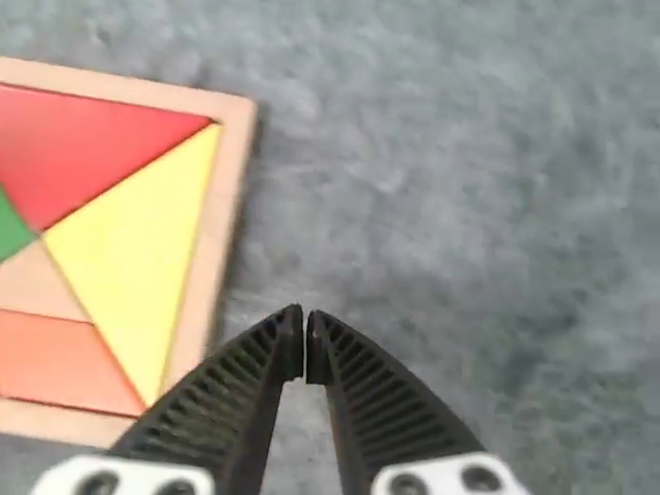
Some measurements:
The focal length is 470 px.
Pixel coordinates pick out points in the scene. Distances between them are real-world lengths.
The distance from the point at (196, 201) to the point at (417, 335) is 8.7 cm.
In this image, the depth of the point at (196, 201) is roughly 15.6 cm.
distance from the point at (414, 230) to the point at (377, 320) is roughly 3.4 cm
Relative to the camera, the point at (417, 335) sits at a depth of 16.0 cm.
Along the camera's viewing axis, the point at (414, 230) is 16.6 cm out.
The image puts the point at (377, 320) at a depth of 16.0 cm.
Between the point at (469, 459) and the point at (22, 64), the one more in the foreground is the point at (469, 459).
The point at (203, 217) is at a depth of 15.5 cm.
